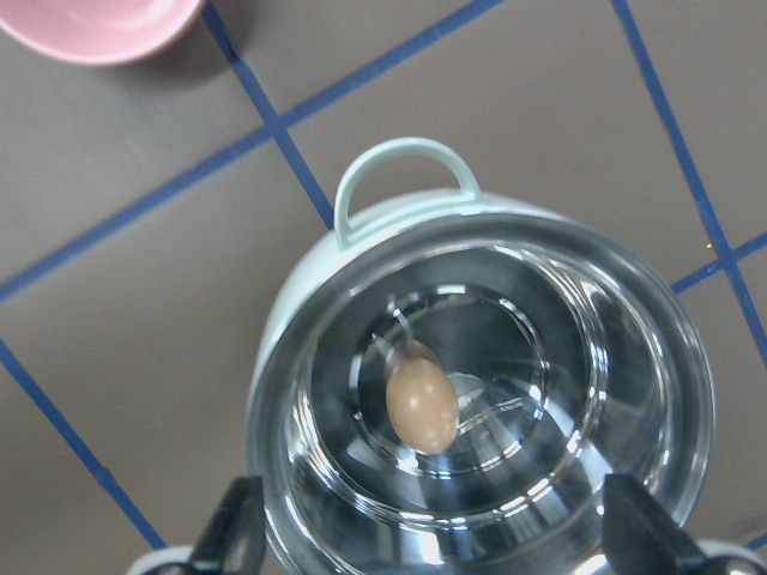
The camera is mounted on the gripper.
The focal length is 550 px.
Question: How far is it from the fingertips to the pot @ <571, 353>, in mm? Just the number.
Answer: 225

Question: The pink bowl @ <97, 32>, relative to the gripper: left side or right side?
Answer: left

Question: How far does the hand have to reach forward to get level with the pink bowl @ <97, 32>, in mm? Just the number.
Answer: 184

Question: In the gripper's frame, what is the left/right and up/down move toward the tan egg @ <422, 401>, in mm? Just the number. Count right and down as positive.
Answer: 8, 26

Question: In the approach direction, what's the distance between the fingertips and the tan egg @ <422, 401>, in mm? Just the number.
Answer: 164

